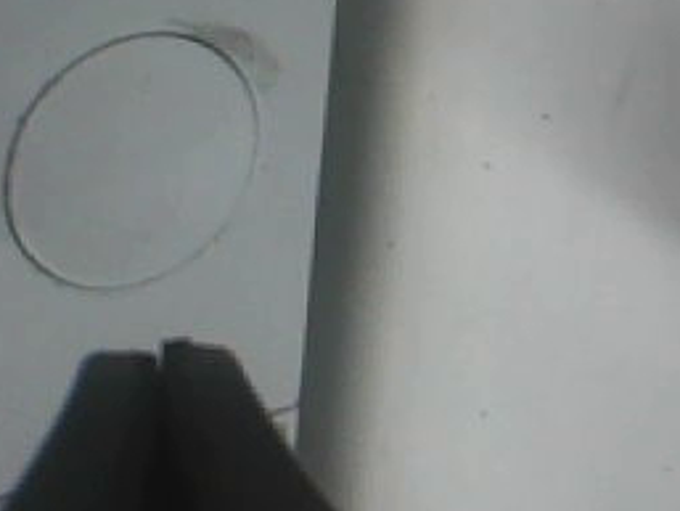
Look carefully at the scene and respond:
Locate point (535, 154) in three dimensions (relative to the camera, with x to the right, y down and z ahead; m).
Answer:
(0.024, -0.013, 0.171)

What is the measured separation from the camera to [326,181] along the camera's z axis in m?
0.213

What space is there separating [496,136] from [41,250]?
61 mm

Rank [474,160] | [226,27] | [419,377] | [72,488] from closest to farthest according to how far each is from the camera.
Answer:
[72,488] < [226,27] < [474,160] < [419,377]

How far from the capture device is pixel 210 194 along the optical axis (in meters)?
0.171

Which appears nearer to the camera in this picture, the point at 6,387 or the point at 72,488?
the point at 72,488

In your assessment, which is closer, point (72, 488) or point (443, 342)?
point (72, 488)

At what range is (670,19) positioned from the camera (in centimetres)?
14.8

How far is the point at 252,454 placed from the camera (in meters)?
0.097

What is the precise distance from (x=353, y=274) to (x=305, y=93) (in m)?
0.047

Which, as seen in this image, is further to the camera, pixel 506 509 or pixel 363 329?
pixel 363 329

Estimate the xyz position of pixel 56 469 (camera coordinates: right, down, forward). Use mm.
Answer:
(-20, 15, 93)

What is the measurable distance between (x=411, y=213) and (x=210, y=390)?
0.092 m

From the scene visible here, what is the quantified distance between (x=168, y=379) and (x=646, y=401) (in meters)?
0.075

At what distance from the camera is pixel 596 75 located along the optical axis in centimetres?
15.9

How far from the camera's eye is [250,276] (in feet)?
0.598

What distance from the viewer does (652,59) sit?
0.496 ft

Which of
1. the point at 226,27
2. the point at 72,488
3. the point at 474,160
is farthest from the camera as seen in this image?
the point at 474,160

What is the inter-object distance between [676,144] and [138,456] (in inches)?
3.13

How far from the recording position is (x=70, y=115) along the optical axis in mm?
153

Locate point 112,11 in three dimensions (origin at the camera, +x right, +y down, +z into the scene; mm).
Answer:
(-26, -28, 150)

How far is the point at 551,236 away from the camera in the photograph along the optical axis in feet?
0.563
